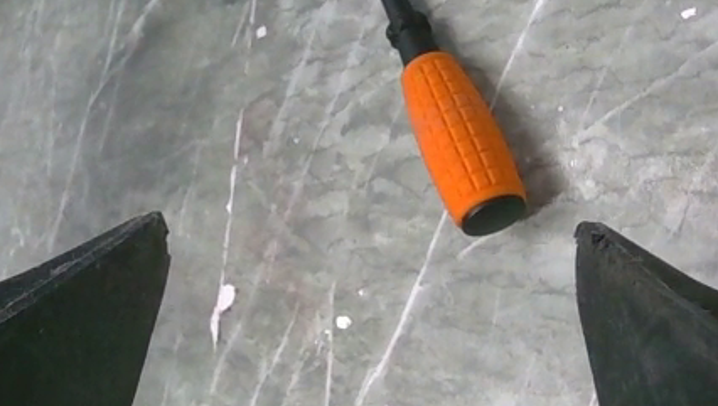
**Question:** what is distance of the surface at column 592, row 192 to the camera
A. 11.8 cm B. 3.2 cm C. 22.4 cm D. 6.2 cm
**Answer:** C. 22.4 cm

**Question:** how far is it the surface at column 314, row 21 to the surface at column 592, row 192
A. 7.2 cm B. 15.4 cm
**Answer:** B. 15.4 cm

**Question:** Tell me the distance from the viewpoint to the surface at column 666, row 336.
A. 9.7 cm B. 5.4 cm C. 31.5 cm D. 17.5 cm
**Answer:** A. 9.7 cm

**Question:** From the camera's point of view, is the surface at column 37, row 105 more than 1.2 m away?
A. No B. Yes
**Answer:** A. No

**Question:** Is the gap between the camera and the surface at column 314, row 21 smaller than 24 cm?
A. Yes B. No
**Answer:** B. No

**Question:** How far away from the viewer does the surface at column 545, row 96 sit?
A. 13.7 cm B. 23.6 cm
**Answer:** B. 23.6 cm

